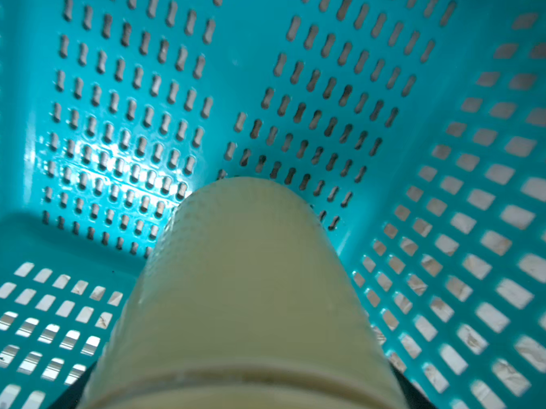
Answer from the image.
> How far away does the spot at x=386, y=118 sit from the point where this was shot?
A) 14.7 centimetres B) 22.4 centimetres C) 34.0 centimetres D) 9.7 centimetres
A
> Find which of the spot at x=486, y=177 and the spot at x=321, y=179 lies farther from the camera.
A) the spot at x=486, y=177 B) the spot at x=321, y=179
B
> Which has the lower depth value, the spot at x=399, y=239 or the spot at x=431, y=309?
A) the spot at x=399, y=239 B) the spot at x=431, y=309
B
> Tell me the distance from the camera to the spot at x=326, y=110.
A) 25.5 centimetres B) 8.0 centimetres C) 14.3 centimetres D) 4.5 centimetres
C
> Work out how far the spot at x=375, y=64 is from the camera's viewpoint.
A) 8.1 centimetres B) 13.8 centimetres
B
